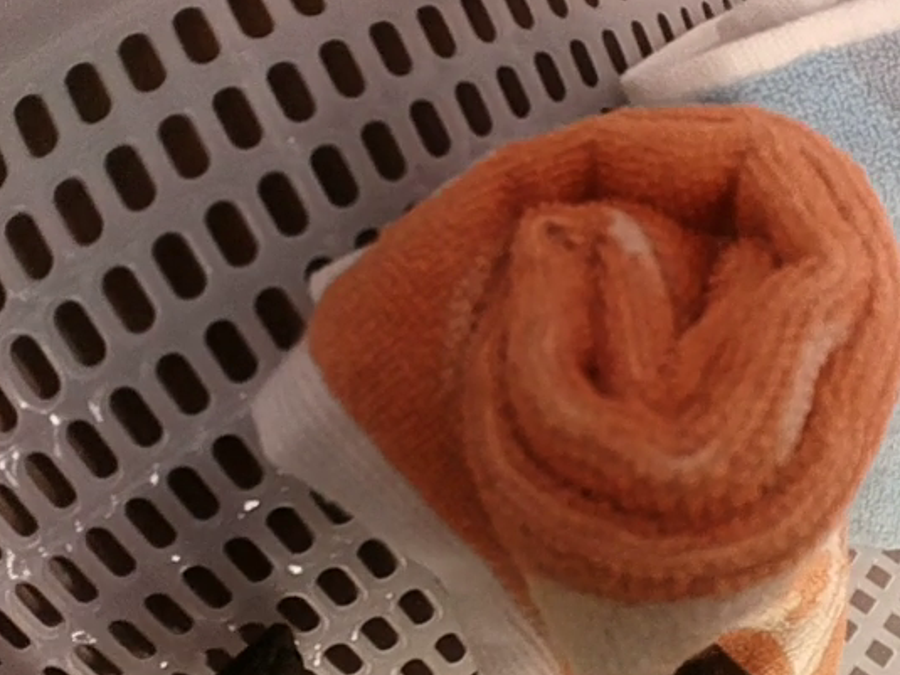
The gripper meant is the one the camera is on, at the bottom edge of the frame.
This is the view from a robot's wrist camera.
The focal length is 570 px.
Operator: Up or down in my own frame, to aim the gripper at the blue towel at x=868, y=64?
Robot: Up
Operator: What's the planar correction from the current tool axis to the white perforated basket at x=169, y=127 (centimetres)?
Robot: Left: 4.9 centimetres, then up: 9.0 centimetres
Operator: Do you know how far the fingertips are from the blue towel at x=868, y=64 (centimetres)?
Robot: 12.5 centimetres
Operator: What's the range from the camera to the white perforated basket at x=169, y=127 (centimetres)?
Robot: 7.3 centimetres
